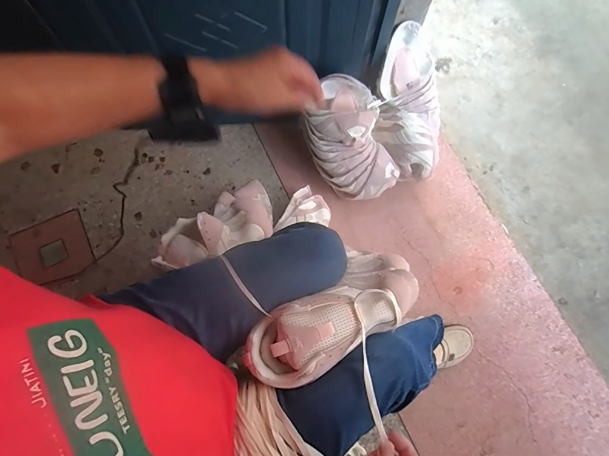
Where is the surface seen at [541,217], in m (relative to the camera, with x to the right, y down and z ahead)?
(0.718, -0.030, 1.100)

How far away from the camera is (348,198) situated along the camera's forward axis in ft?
3.283

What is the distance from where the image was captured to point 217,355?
499mm

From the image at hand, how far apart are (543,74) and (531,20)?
0.958ft

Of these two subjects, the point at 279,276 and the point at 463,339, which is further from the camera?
the point at 463,339

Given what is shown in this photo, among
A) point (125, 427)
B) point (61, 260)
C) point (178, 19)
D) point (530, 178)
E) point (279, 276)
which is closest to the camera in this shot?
point (125, 427)

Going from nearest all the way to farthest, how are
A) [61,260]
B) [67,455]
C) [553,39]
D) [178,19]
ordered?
[67,455]
[178,19]
[61,260]
[553,39]

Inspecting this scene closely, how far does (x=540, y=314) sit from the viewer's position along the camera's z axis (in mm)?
973

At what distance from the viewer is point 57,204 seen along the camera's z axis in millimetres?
1045

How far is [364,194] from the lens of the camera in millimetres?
969

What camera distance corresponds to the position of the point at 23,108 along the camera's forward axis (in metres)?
0.296

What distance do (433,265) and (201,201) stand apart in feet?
2.177

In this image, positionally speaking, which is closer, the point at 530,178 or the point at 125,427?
the point at 125,427

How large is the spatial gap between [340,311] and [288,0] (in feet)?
1.944

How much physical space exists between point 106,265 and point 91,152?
35.0 centimetres

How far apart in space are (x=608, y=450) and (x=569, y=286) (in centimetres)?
41.0

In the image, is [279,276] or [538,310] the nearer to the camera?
[279,276]

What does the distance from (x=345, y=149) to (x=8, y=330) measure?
0.808 m

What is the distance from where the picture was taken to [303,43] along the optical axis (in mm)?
790

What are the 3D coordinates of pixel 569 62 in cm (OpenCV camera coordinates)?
(99.5, -62.2, 136.1)

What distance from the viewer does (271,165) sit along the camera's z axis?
1.055 m

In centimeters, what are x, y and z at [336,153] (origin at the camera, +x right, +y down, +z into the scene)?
(8.2, -19.2, 93.0)

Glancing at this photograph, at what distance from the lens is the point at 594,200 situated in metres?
1.148
